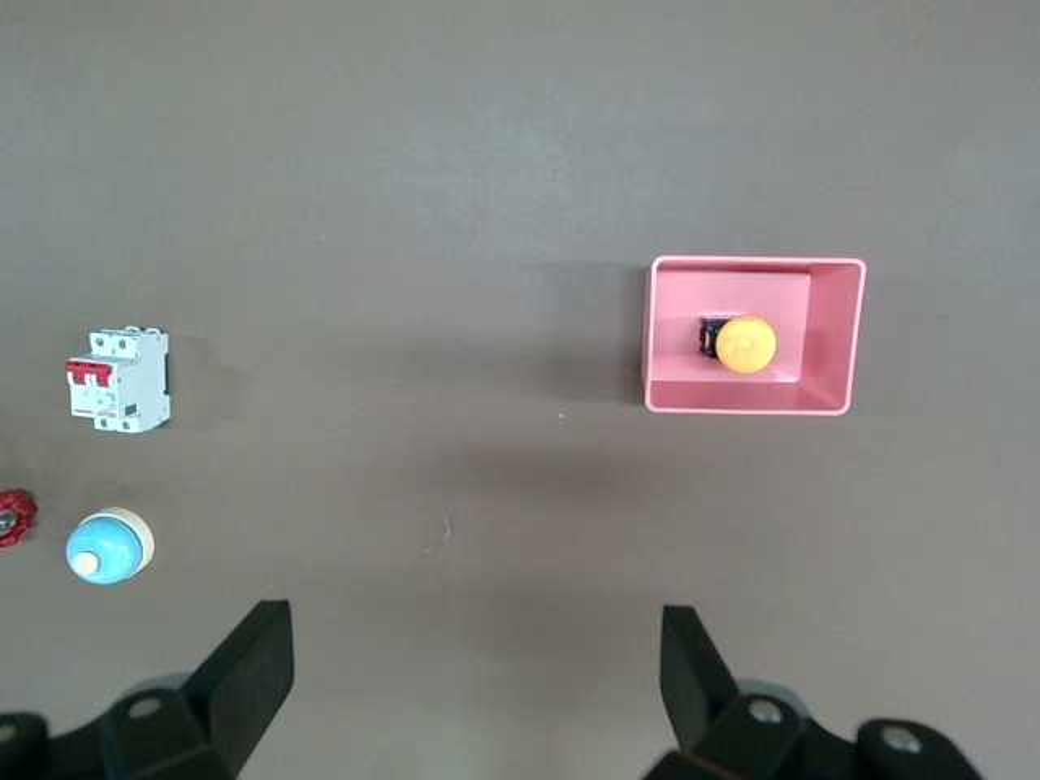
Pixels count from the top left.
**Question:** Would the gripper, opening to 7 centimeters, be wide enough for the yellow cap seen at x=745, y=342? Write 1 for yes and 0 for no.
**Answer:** 1

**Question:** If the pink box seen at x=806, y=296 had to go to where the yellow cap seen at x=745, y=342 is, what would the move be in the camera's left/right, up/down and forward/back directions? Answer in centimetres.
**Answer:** 7.5 left, then 4.2 down, then 7.3 back

